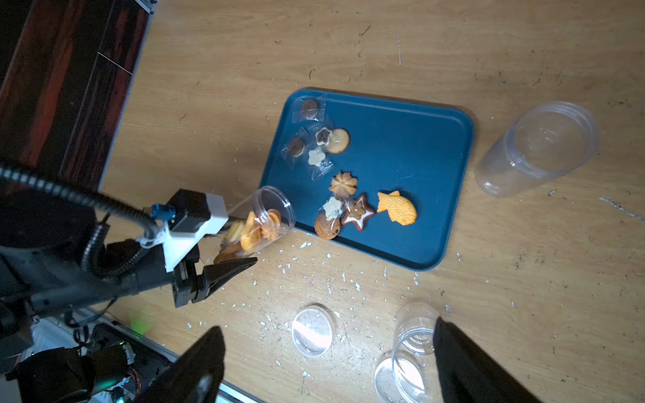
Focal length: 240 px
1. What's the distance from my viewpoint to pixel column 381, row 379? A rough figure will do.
About 32 cm.
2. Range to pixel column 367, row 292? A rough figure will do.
About 34 cm.
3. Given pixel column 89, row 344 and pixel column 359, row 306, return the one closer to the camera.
Pixel column 359, row 306.
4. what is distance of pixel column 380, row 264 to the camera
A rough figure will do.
About 34 cm.
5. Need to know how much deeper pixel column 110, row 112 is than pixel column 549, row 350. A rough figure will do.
About 35 cm.
